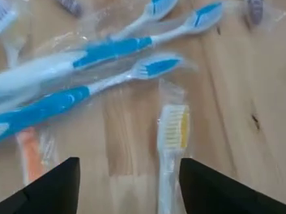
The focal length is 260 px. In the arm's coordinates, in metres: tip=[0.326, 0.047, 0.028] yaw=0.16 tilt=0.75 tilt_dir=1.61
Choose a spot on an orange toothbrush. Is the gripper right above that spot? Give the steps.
Orange toothbrush: at (169, 180)
Spot straight below the gripper: (115, 184)
Gap right in the image ≈ 0.032 m
Gap up in the image ≈ 0.003 m
Image right, in the arm's axes = (cos(yaw), sin(yaw)) = (cos(0.16), sin(0.16)) = (0.987, 0.159)
Image up, in the arm's axes = (-sin(yaw), cos(yaw)) = (-0.159, 0.987)
Move = gap right × image right + gap up × image up = 0.032 × (0.987, 0.159) + 0.003 × (-0.159, 0.987) = (0.031, 0.008) m
New position = tip + move = (0.326, 0.047) + (0.031, 0.008) = (0.357, 0.055) m
Length of the move = √(0.031² + 0.008²) = 0.032 m
Lined up (within 0.02 m)? 0.032 ≥ 0.02, so no
